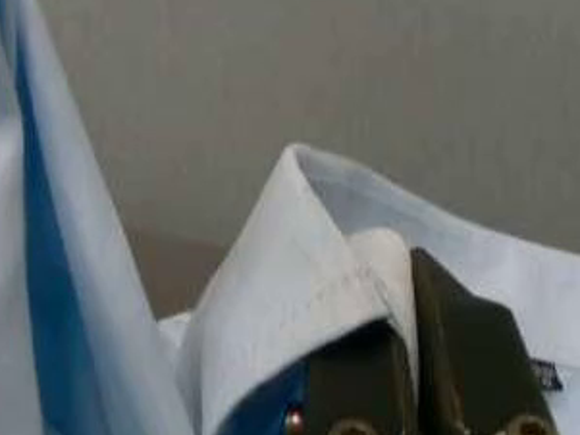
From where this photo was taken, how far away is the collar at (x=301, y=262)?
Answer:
The camera is 12.3 cm from the collar at (x=301, y=262).
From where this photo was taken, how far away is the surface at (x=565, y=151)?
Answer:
The camera is 38.3 cm from the surface at (x=565, y=151).
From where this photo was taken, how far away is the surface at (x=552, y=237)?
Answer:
The camera is 40.6 cm from the surface at (x=552, y=237).
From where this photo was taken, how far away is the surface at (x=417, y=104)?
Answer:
The camera is 37.3 cm from the surface at (x=417, y=104).
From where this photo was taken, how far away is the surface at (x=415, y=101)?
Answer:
The camera is 37.1 cm from the surface at (x=415, y=101).
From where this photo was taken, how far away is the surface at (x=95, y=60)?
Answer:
The camera is 36.4 cm from the surface at (x=95, y=60).
